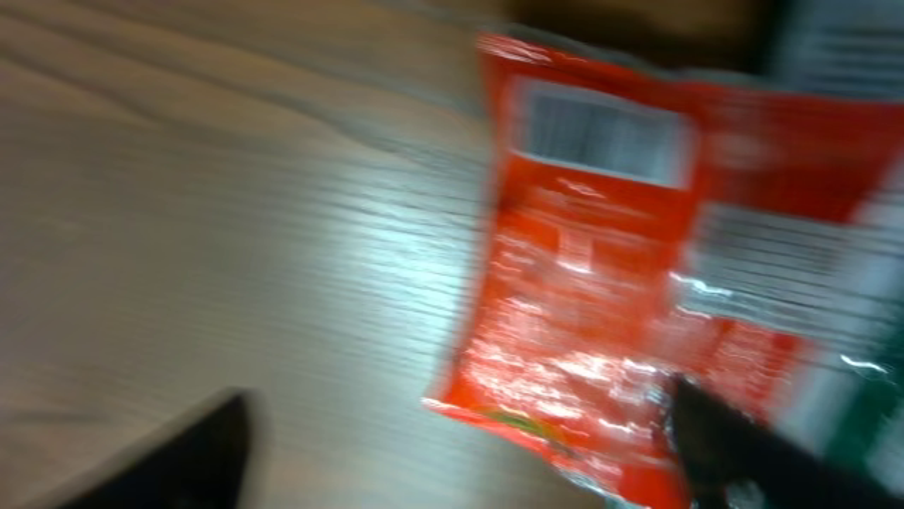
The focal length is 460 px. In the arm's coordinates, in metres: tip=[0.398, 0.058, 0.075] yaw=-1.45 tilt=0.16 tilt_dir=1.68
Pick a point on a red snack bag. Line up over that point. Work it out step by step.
Red snack bag: at (613, 308)
Spot straight below the gripper: (483, 263)
Gap right in the image ≈ 0.044 m
Gap up in the image ≈ -0.009 m
Image right, in the arm's axes = (cos(yaw), sin(yaw)) = (cos(-1.45), sin(-1.45)) = (0.121, -0.993)
Image up, in the arm's axes = (-sin(yaw), cos(yaw)) = (0.993, 0.121)
Move = gap right · image right + gap up · image up = 0.044 · (0.121, -0.993) + (-0.009) · (0.993, 0.121) = (-0.004, -0.045) m
Target = tip + move = (0.398, 0.058) + (-0.004, -0.045) = (0.394, 0.013) m
Distance to move = √((-0.004)² + (-0.045)²) = 0.045 m
Lined up before moving (within 0.02 m)? 0.045 ≥ 0.02, so no
